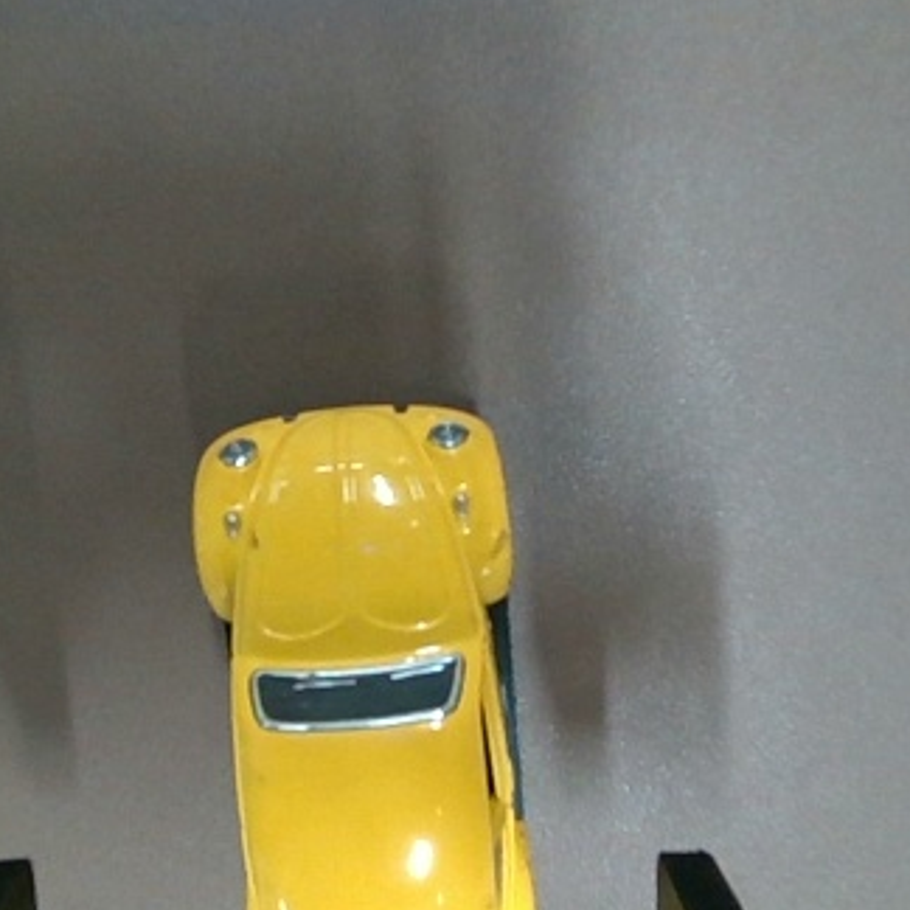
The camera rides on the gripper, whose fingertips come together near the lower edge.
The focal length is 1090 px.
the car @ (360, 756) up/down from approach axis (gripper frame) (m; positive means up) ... +0.02
